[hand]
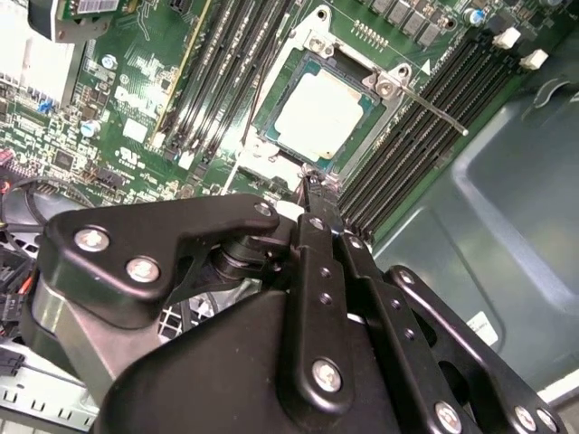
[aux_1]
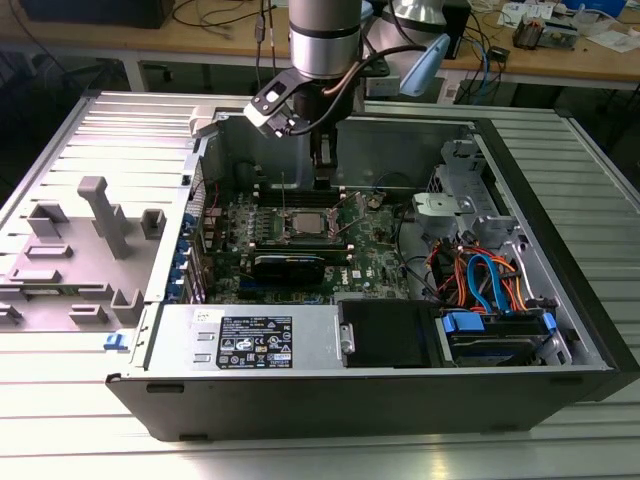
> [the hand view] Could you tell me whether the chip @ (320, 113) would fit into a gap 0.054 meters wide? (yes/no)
yes
